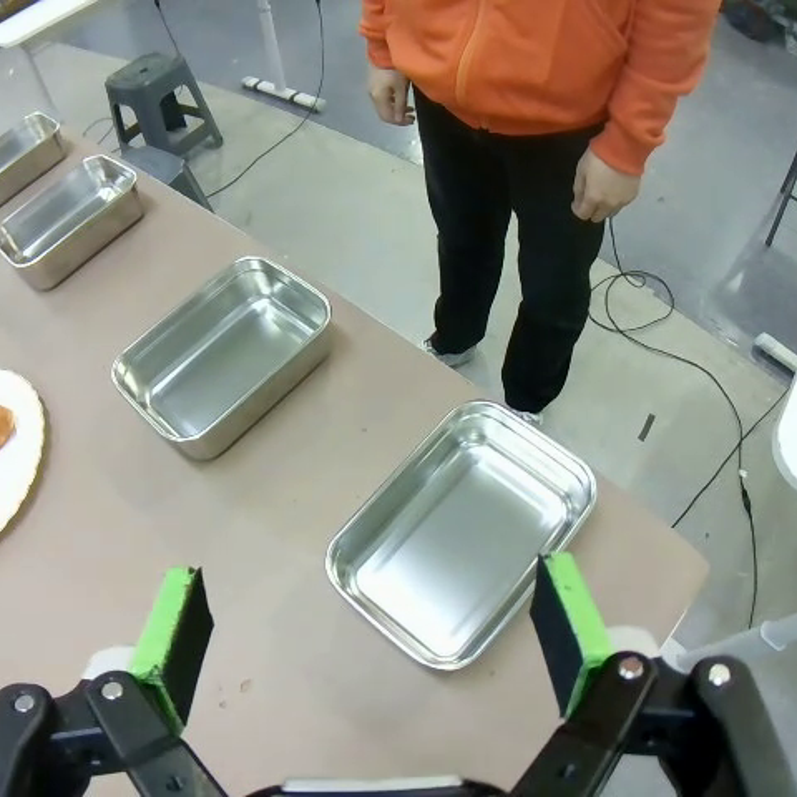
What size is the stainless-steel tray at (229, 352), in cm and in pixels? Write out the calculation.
Real span ≈ 19.1 cm
Edge pixels: (150, 422), (306, 282)
Span in pixels = sqrt((306 - 150)^2 + (422 - 282)^2) = 210 px
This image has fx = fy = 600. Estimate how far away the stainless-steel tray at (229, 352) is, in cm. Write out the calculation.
Distance from the camera = focal length * real span / span in pixels = 600 * 19.1 / 210 = 54.6 cm
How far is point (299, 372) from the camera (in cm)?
52.2
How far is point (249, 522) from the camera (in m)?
0.479
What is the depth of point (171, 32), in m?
3.098
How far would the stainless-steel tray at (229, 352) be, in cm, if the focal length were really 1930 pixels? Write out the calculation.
Distance from the camera = focal length * real span / span in pixels = 1930 * 19.1 / 210 = 175.5 cm
